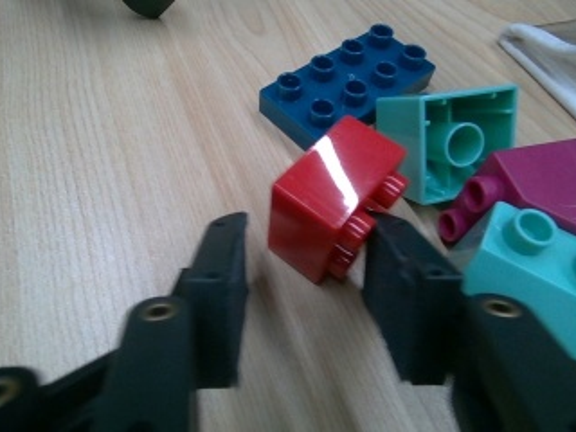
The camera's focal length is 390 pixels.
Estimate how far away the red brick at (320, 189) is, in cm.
8.0
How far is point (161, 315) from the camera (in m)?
0.064
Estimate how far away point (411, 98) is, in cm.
11.3
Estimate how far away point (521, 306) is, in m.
0.062
